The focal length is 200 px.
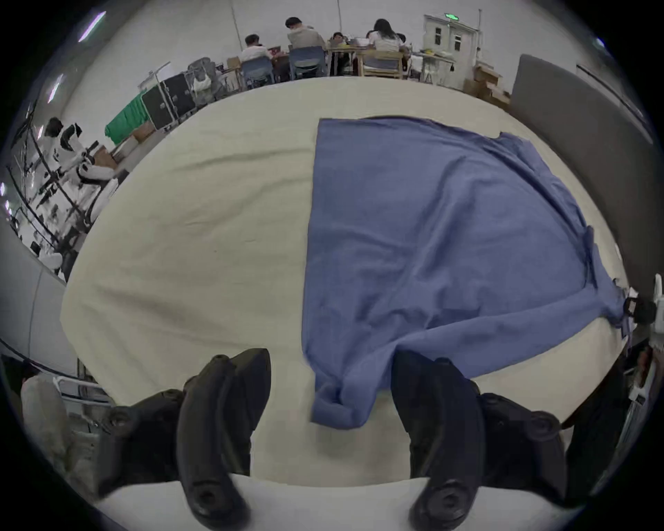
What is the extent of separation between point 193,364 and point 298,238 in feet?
0.560

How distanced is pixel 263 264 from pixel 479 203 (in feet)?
0.957

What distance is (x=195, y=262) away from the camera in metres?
0.200

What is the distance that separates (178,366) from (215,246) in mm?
144

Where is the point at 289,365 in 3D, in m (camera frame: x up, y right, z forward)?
(-0.081, -0.035, 0.146)

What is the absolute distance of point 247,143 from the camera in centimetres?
34.1

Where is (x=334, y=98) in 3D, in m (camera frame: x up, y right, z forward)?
(0.536, 0.009, 0.478)

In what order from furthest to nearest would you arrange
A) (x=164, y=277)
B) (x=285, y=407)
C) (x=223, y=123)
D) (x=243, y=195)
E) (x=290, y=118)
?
(x=223, y=123)
(x=290, y=118)
(x=243, y=195)
(x=164, y=277)
(x=285, y=407)

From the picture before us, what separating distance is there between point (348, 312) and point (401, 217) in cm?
12.4

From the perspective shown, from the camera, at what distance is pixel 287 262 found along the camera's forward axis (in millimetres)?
192

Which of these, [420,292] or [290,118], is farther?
[290,118]

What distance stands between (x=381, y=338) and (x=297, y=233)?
13.5 cm

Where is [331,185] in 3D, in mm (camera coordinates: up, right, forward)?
(106, -1, 243)

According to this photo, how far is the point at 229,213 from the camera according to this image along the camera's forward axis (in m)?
0.234

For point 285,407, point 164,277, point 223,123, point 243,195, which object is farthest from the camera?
point 223,123

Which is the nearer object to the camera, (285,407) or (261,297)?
(285,407)

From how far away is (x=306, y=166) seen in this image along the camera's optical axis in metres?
0.270

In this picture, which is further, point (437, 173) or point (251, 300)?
point (437, 173)

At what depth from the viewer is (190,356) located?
149 mm

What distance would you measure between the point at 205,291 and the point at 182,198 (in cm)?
21.7

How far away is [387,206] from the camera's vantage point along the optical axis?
220mm

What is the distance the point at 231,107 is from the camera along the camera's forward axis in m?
0.605

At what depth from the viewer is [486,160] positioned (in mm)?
281
